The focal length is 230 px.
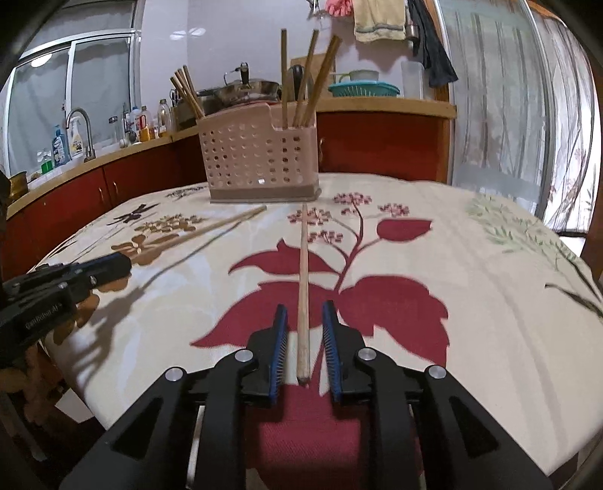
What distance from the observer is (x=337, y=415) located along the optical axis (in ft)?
0.27

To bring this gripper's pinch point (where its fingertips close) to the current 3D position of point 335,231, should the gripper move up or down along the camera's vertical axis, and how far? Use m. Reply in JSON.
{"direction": "up", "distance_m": 0.060}

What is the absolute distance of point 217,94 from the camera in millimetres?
844

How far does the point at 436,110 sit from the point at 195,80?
1747mm

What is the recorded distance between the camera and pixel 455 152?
1.00m

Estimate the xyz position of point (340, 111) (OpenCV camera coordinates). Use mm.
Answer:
(100, -390, 543)

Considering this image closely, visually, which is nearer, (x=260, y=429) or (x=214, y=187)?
(x=260, y=429)

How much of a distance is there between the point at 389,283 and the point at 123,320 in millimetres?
205

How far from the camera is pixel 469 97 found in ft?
2.59

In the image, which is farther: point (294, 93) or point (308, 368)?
point (294, 93)

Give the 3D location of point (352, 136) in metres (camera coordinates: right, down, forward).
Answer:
(0.136, -0.324, 0.568)

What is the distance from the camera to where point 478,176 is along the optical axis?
3.224ft

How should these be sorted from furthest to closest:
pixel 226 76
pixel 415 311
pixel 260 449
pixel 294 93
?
pixel 226 76
pixel 294 93
pixel 415 311
pixel 260 449

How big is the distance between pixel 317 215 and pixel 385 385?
0.23 metres

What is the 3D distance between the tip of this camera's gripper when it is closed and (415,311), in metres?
0.07

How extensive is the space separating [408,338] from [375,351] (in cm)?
4.7

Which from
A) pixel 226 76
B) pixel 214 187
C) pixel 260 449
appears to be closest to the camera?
pixel 260 449

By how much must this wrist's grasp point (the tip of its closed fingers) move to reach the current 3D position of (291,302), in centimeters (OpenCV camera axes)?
(-0.9, -0.5, 1.8)

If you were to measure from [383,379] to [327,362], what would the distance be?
3.4cm

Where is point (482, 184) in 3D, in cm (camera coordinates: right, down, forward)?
(103.0, -40.2, 98.6)

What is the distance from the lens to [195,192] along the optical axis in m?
0.46

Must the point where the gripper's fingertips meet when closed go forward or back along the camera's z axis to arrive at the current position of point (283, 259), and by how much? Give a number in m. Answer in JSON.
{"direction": "forward", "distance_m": 0.066}

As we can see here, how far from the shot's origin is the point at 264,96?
2.881 feet

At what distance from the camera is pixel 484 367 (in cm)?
8.5

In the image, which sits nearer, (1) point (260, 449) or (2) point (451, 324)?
(1) point (260, 449)

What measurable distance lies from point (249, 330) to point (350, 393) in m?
0.08

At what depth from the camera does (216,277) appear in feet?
0.58
